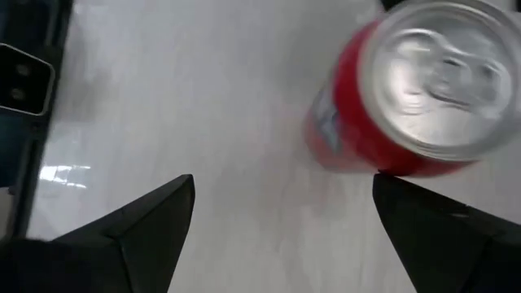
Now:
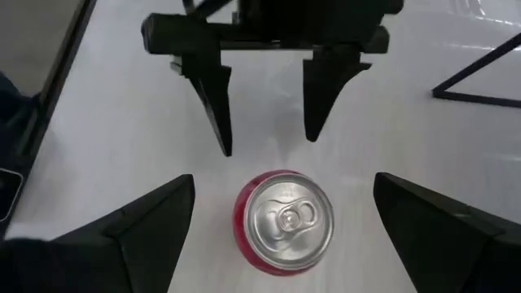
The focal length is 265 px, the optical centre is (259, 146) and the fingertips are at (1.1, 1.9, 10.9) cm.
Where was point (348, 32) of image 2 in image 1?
out of view
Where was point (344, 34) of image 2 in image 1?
out of view
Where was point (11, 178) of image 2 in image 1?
[39, 65]
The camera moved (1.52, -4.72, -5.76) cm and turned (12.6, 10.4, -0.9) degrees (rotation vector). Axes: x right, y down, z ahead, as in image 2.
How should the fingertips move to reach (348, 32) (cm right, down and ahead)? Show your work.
Match in image 1: out of view, so can't triangulate
Estimated depth ~ 13.7 cm
Right of the camera = (x - centre x) * depth / focal length = (348 - 259) * 13.7 / 265 = 4.6 cm
Down from the camera = (y - centre y) * depth / focal length = (32 - 146) * 13.7 / 265 = -5.9 cm
From the fingertips = (right, down, depth) - fingertips = (4.6, -5.9, 13.7) - (1.1, 1.9, 10.9) = (3.5, -7.8, 2.8) cm
Between the fingers? no
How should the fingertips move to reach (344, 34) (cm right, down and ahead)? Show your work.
Match in image 1: out of view, so can't triangulate
Estimated depth ~ 13.8 cm
Right of the camera = (x - centre x) * depth / focal length = (344 - 259) * 13.8 / 265 = 4.4 cm
Down from the camera = (y - centre y) * depth / focal length = (34 - 146) * 13.8 / 265 = -5.8 cm
From the fingertips = (right, down, depth) - fingertips = (4.4, -5.8, 13.8) - (1.1, 1.9, 10.9) = (3.3, -7.7, 2.9) cm
Between the fingers? no
